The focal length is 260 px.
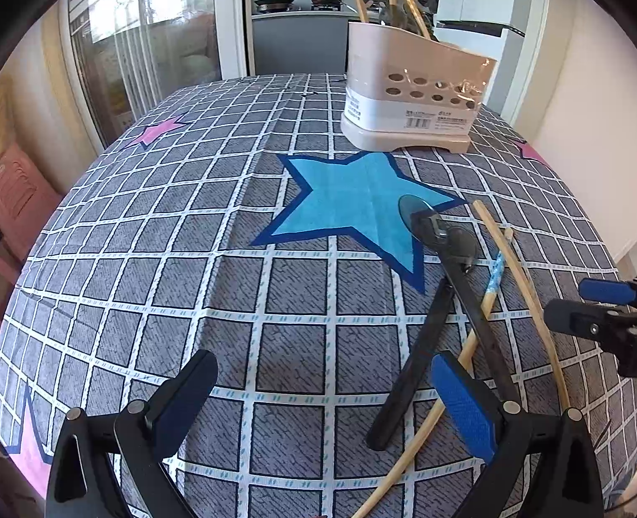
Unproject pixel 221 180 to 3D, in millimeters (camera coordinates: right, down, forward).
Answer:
(-87, -71, 213)

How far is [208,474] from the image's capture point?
82 mm

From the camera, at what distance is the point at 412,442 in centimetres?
9.3

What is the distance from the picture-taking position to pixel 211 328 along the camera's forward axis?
130 mm

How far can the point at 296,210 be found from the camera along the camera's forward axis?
18.6cm

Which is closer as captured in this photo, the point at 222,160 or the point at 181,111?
the point at 222,160

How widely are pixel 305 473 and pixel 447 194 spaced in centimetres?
22.9

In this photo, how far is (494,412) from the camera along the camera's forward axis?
0.06 m

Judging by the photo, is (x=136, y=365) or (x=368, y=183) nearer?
(x=136, y=365)

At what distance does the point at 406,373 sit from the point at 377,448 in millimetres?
41

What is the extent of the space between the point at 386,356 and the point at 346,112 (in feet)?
0.79

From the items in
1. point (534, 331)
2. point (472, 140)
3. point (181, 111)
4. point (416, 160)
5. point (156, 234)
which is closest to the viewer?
point (534, 331)

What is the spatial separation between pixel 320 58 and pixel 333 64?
0.11 meters

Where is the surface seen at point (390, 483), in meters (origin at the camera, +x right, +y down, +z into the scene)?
(0.032, 0.101, 0.080)

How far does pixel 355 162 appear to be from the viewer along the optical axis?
0.744 feet

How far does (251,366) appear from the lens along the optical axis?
11.9 centimetres

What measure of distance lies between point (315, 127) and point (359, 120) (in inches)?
2.55

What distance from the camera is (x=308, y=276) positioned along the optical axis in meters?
0.15

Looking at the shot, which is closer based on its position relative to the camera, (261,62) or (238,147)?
(238,147)

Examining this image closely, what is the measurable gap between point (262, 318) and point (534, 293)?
0.20 m

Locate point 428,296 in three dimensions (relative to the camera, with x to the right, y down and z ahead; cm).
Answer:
(6.7, 2.2, 14.5)

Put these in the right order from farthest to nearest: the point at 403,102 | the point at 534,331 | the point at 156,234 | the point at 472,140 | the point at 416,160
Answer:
the point at 472,140, the point at 416,160, the point at 403,102, the point at 156,234, the point at 534,331

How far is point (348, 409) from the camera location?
0.350 feet
